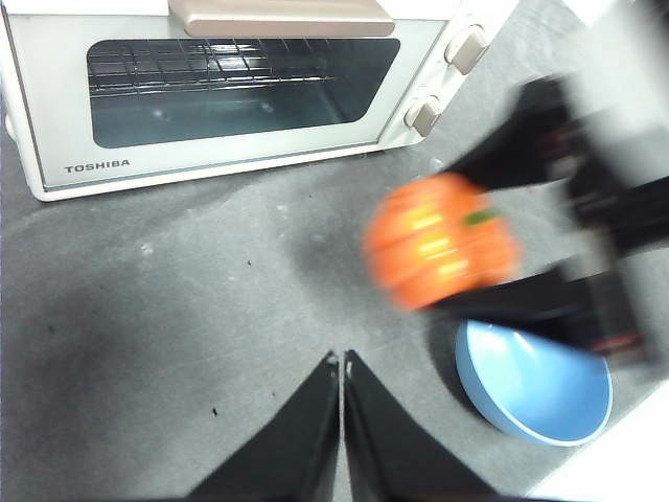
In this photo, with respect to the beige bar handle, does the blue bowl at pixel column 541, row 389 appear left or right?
Right

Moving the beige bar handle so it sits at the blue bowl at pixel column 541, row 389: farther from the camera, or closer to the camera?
Farther

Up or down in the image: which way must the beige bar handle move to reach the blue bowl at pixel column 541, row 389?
Down

